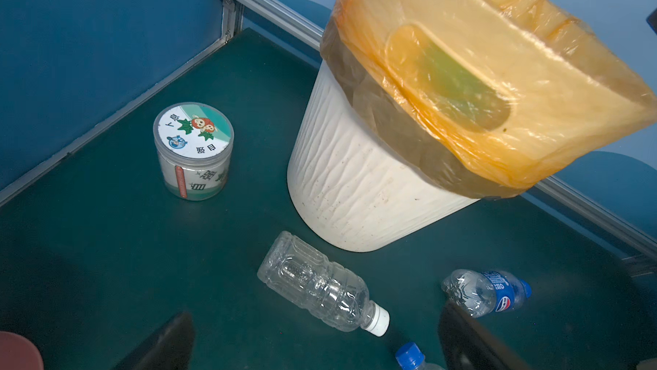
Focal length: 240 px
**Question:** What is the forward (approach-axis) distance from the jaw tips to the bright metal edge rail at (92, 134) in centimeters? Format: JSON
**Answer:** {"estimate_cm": 25.9}

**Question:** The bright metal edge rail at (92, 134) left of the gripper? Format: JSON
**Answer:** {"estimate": true}

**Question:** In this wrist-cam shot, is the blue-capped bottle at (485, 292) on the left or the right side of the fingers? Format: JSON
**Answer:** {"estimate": "right"}

